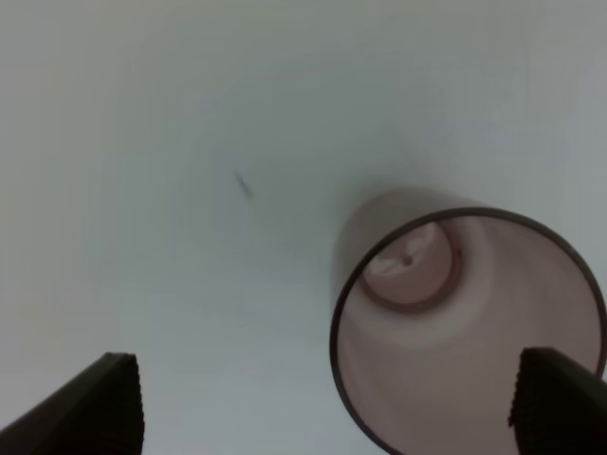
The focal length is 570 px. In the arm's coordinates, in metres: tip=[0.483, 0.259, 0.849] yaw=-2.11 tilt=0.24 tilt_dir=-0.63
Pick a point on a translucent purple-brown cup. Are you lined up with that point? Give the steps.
Translucent purple-brown cup: pixel (443, 300)
Where the gripper would land: (309, 256)
Gap right in the picture ≈ 0.056 m
Gap up in the picture ≈ -0.019 m
Picture right, in the arm's axes = (cos(yaw), sin(yaw)) = (cos(-2.11), sin(-2.11)) = (-0.513, -0.858)
Picture up, in the arm's axes = (-sin(yaw), cos(yaw)) = (0.858, -0.513)
Move = gap right × picture right + gap up × picture up = 0.056 × (-0.513, -0.858) + (-0.019) × (0.858, -0.513) = (-0.045, -0.038) m
Goal = tip + move = (0.483, 0.259) + (-0.045, -0.038) = (0.438, 0.221) m
Distance to move = √((-0.045)² + (-0.038)²) = 0.059 m
Lined up (within 0.02 m)? 0.059 ≥ 0.02, so no
